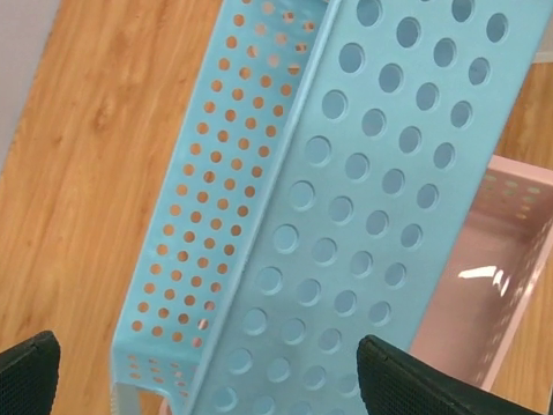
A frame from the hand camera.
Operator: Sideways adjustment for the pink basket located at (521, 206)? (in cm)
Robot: 24 cm right
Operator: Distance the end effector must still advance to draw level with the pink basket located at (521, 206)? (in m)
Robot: 0.21 m
